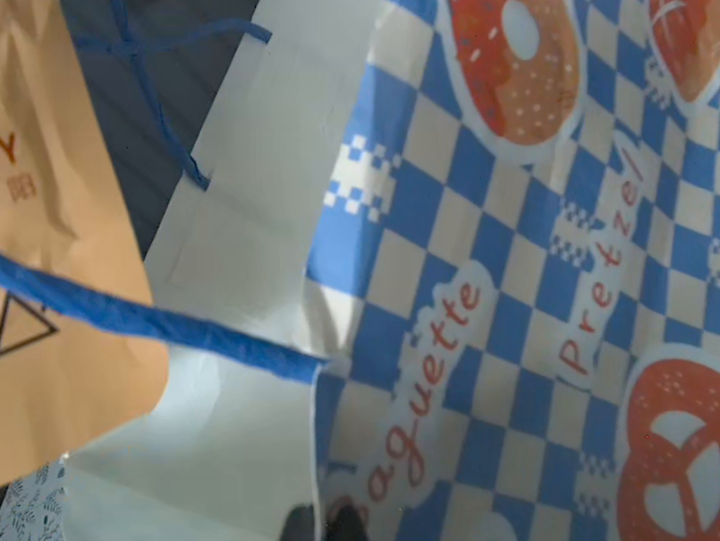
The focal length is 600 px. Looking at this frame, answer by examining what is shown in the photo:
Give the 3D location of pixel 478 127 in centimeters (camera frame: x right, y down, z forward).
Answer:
(2.3, -2.7, 11.9)

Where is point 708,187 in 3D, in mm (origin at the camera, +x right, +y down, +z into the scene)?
(92, -21, 163)

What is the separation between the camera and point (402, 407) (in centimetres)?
10.7

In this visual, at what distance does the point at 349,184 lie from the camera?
0.342ft

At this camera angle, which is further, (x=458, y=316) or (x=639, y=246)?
(x=639, y=246)

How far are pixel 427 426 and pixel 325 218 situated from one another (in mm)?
38

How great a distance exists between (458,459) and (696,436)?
70 millimetres

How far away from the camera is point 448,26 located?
115 millimetres

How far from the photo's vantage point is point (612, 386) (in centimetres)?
14.1

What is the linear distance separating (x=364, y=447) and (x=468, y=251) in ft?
0.130

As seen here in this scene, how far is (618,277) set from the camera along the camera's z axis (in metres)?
0.145

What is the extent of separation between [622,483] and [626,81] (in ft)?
0.286

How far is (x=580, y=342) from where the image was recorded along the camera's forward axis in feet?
0.447

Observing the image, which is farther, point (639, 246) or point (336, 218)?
point (639, 246)

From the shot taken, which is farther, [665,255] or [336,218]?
[665,255]

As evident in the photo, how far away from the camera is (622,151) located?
5.81 inches

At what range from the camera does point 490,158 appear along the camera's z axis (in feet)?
0.397

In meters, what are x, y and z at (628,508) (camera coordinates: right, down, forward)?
(0.057, 0.046, 0.138)

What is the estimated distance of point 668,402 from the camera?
148mm

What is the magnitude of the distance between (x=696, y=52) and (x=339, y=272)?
5.04 inches
